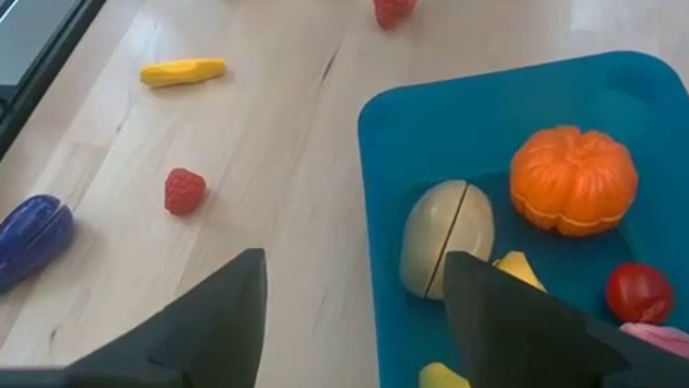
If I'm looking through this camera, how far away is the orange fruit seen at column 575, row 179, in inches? 8.6in
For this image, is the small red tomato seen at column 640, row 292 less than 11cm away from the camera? no
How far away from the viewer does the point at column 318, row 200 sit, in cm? 28.6cm
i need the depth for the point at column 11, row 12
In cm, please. 224.0cm
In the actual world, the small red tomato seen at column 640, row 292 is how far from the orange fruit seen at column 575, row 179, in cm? 5.3cm
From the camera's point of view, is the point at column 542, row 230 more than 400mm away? no
